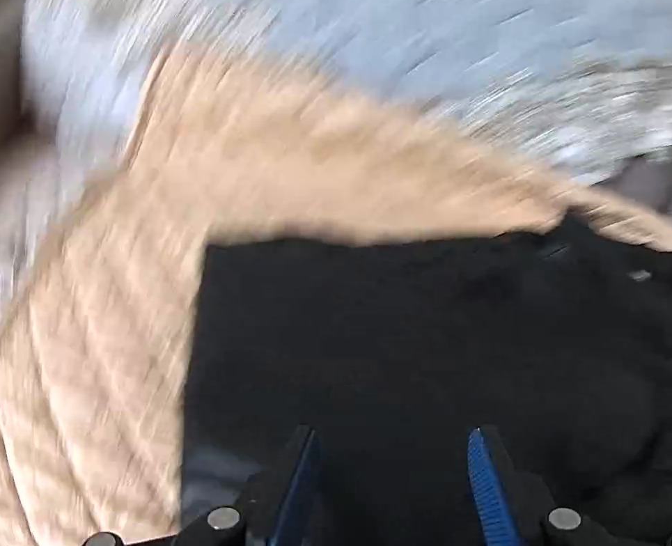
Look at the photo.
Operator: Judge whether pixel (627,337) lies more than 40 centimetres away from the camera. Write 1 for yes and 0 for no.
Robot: 0
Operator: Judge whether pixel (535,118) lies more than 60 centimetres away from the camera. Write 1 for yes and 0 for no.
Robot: 0
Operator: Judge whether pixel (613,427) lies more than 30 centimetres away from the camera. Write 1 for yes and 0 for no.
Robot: 0
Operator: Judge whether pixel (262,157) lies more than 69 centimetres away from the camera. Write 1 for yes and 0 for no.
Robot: 0
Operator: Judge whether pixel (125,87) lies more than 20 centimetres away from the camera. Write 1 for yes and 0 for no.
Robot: 1
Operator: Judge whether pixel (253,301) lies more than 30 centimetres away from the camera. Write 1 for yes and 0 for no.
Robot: 0
